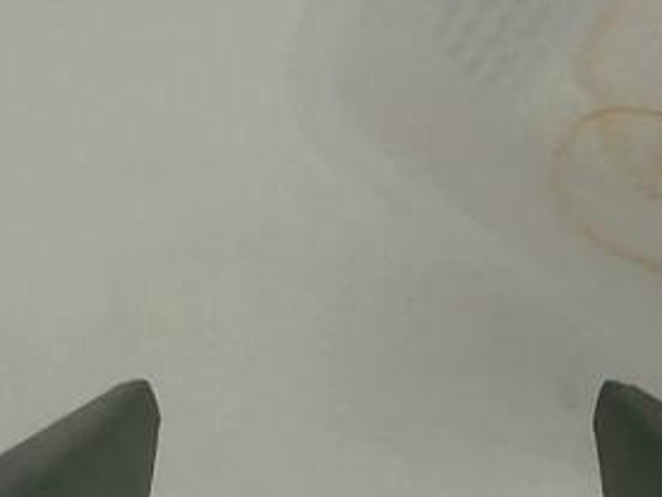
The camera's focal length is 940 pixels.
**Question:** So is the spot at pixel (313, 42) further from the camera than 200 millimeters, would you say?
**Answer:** Yes.

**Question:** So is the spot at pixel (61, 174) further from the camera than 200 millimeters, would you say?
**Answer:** Yes.

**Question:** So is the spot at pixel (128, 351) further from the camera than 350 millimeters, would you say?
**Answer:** Yes.

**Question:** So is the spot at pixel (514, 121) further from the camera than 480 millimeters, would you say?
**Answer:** No.

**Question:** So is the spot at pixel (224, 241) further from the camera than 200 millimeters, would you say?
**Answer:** Yes.

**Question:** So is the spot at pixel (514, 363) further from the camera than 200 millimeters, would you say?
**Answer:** Yes.

